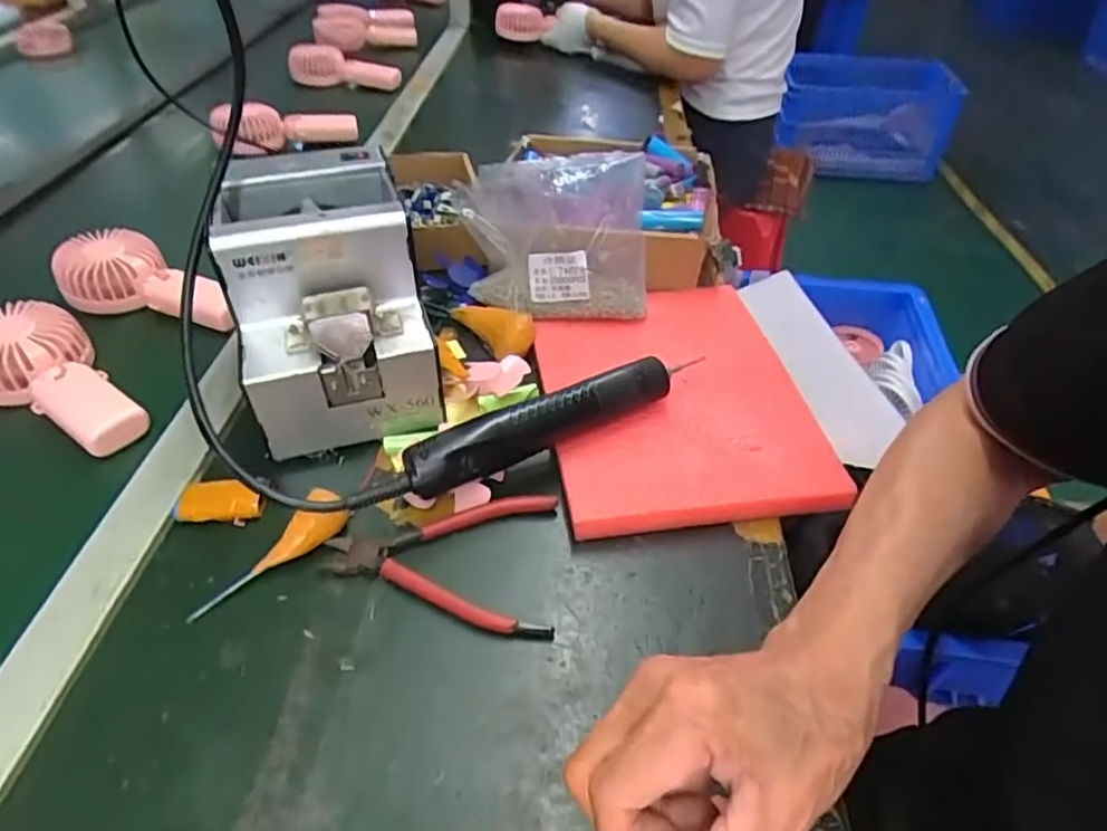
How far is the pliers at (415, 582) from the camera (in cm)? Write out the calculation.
Opposite edges: (329, 543), (553, 636)
Physical size parallel to the image plane ≈ 15.1 cm
Apparent size = sqrt((553 - 329)^2 + (636 - 543)^2) = 243 px
Focal length ≈ 660 px
Depth = focal length * physical size / apparent size = 660 * 15.1 / 243 = 41.0 cm
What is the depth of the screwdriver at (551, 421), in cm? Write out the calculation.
Opposite edges: (406, 476), (702, 358)
Physical size parallel to the image plane ≈ 22.5 cm
Apparent size = sqrt((702 - 406)^2 + (476 - 358)^2) = 319 px
Depth = focal length * physical size / apparent size = 660 * 22.5 / 319 = 46.6 cm
